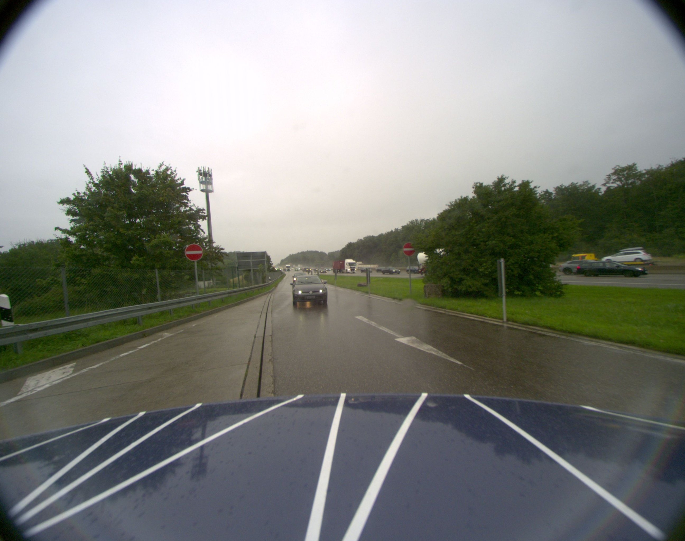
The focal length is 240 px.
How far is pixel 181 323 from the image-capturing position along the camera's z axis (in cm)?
821

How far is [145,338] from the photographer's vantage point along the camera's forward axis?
21.5 feet

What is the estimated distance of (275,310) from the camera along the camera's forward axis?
11.1 meters

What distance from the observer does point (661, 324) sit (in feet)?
18.9

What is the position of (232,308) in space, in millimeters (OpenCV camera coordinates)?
(-5540, 1750, 11981)

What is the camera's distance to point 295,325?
782 centimetres

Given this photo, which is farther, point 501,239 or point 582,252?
point 582,252

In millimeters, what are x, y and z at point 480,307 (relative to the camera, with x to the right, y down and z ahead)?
(4988, 1249, 8773)

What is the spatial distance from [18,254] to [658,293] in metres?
97.7

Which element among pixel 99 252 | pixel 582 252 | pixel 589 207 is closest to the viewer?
pixel 99 252

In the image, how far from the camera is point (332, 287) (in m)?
24.1

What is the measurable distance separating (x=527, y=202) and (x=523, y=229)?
3.39ft

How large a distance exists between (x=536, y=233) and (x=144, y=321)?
1525cm

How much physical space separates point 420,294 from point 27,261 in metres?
86.1

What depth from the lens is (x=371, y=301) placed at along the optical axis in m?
12.7

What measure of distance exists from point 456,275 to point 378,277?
982 inches

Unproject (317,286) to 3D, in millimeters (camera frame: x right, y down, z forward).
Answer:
(-1324, 676, 12258)

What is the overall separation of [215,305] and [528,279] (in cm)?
1432

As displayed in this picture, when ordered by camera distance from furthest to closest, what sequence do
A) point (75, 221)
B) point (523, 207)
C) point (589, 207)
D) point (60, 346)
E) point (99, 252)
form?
point (589, 207) → point (75, 221) → point (99, 252) → point (523, 207) → point (60, 346)

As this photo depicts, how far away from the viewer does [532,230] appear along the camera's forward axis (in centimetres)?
1151

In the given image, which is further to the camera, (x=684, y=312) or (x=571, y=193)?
(x=571, y=193)

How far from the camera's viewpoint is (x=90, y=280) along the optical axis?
41.0ft
